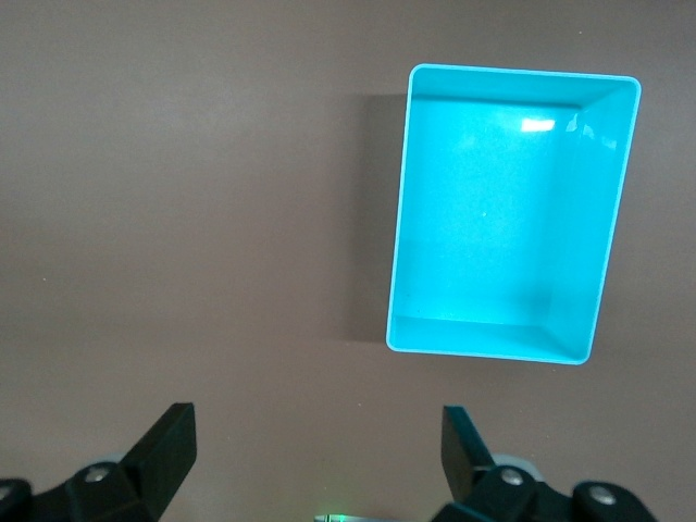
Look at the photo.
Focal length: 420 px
less depth (the point at (132,497) vs the point at (290,183)) ... The point at (132,497)
Euclidean the point at (132,497)–the bin located at (510,212) ... 547 mm
the point at (277,107) rearward offset from the point at (181,429) ... 412 mm
the bin located at (510,212) depth from viewpoint ... 562 mm
Euclidean the point at (277,107)–the point at (290,183) ... 99 mm
